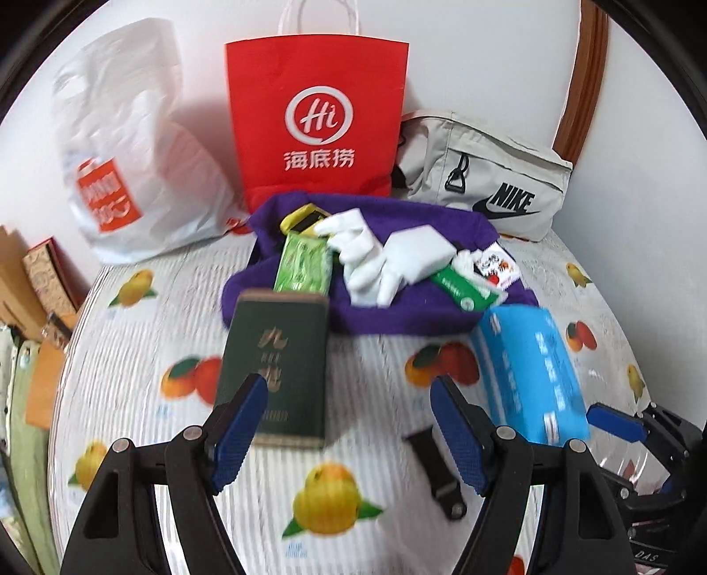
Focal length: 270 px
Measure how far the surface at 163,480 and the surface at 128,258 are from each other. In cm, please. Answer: 38.5 centimeters.
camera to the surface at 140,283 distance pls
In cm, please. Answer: 29.1 centimeters.
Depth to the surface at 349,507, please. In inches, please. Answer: 6.8 inches.
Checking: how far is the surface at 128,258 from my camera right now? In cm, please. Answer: 30.0 centimeters.
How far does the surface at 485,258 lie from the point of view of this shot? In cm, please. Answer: 33.6 centimeters.
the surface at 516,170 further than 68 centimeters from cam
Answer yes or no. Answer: No.
